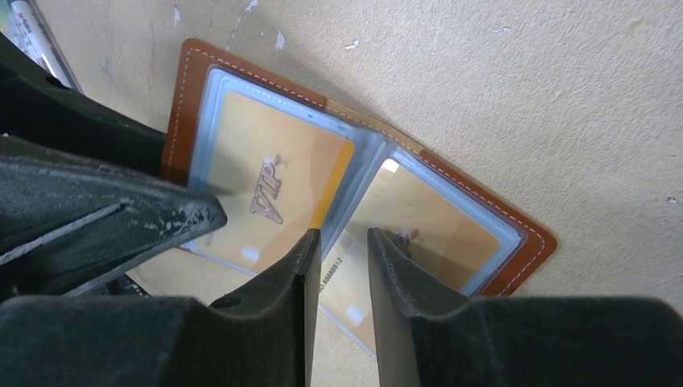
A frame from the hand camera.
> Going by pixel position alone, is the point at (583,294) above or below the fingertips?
below
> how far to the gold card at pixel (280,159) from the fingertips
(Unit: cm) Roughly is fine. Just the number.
4
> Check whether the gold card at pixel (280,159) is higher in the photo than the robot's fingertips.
yes
